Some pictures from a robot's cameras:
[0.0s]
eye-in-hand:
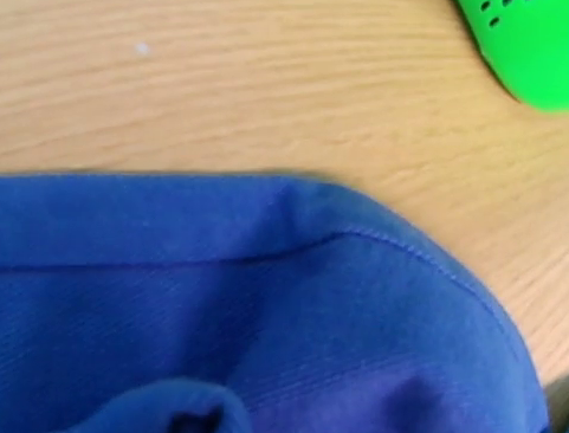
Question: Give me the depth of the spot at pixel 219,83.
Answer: 12.7 centimeters

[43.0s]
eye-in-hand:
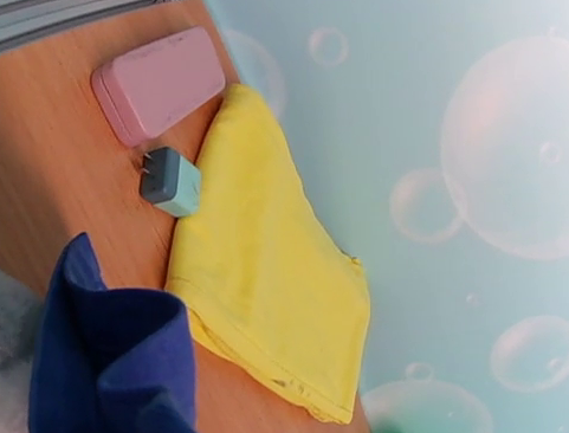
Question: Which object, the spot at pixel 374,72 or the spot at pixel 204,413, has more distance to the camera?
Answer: the spot at pixel 374,72

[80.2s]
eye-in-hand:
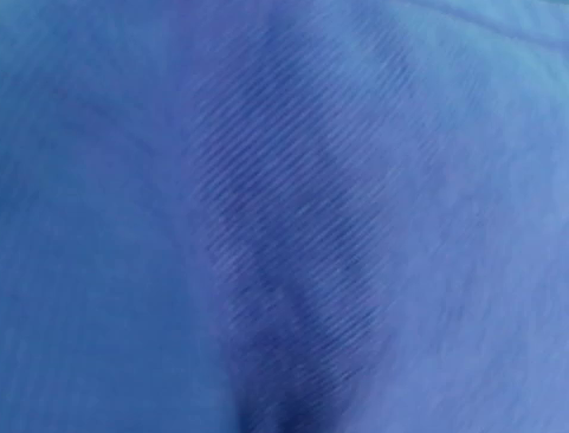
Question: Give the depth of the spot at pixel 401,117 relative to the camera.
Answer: 12.4 centimeters

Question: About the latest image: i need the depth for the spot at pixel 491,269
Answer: 12.7 centimeters

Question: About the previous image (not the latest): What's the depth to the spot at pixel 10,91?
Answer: 27.3 centimeters

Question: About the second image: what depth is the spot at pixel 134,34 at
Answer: 40.0 centimeters

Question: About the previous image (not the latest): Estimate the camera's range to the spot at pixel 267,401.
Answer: 47.9 centimeters

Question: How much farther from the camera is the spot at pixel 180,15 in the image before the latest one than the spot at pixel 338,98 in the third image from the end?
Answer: 33.3 centimeters

